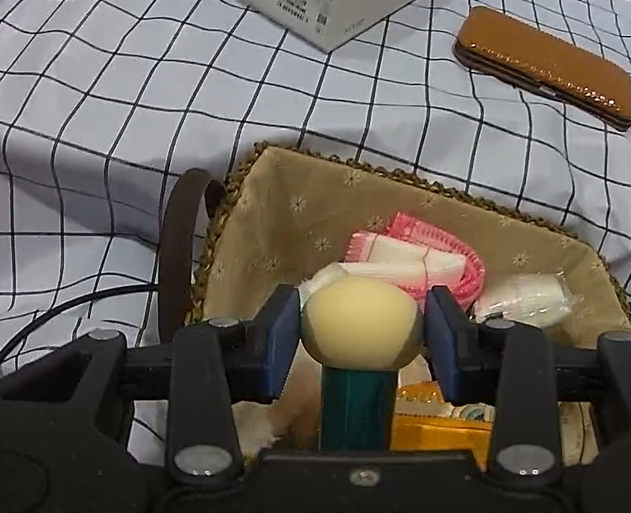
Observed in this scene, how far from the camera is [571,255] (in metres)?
0.324

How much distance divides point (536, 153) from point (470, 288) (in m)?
0.106

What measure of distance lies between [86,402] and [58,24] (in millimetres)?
344

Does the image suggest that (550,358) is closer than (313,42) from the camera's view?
Yes

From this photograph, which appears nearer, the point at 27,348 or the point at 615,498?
the point at 615,498

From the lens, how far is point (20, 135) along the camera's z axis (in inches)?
11.34

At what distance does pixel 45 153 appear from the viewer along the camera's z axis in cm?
29.0

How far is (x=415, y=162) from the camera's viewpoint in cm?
31.6

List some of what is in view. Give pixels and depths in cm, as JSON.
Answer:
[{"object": "woven basket", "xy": [245, 207], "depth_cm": 26.6}, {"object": "teal handle", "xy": [357, 408], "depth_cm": 15.2}]

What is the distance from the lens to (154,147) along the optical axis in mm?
297

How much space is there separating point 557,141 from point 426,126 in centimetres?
9.7

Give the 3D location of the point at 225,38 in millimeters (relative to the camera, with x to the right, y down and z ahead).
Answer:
(-63, -145, 346)

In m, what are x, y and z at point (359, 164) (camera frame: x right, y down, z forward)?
(0.025, -0.053, 0.309)

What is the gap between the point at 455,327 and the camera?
0.116 m

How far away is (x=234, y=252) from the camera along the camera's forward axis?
0.257 metres

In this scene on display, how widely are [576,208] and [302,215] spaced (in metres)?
0.175

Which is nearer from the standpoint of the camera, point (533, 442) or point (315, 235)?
point (533, 442)

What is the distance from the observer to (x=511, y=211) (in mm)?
318
